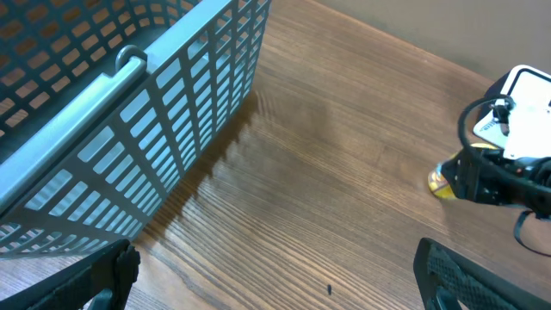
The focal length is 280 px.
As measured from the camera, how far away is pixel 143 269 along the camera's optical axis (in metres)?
0.36

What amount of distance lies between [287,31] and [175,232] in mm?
454

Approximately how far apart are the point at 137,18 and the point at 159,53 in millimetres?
383

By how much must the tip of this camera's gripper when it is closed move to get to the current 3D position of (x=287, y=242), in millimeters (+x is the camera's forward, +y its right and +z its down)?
(301, 18, 89)

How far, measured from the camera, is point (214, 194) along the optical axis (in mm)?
415

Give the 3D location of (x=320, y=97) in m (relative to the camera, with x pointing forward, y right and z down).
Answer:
(0.519, 0.083, -0.108)

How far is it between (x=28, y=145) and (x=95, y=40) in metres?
0.41

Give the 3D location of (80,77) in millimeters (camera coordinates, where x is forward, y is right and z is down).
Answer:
(438, -310, -125)

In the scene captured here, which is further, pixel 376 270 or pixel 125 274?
pixel 376 270

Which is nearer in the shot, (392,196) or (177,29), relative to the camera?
(177,29)

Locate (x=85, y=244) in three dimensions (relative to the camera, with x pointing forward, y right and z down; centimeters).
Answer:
(25.1, -17.3, 8.1)

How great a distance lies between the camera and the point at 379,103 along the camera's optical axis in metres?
0.53

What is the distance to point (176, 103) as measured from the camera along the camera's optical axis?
247mm

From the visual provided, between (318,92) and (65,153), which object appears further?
(318,92)

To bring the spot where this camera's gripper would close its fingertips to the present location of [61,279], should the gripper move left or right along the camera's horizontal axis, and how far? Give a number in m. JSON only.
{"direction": "left", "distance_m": 0.051}

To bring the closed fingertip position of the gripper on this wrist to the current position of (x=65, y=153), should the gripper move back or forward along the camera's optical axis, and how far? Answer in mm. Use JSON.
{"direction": "forward", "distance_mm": 42}

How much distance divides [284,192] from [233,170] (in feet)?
0.28

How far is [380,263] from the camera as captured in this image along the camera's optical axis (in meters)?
0.40

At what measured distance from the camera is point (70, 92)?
1.406 feet

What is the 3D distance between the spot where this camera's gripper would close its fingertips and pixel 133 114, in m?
0.16

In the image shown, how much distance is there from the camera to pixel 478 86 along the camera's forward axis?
1.907 feet

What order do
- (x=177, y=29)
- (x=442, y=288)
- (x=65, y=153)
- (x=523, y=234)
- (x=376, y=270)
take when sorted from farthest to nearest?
1. (x=523, y=234)
2. (x=376, y=270)
3. (x=177, y=29)
4. (x=65, y=153)
5. (x=442, y=288)

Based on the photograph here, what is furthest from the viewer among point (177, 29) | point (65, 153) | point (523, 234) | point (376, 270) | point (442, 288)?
point (523, 234)

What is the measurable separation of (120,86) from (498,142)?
0.61 meters

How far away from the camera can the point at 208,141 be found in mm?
405

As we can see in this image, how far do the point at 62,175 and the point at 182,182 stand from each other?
25.5 cm

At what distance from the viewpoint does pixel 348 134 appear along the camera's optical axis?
1.604ft
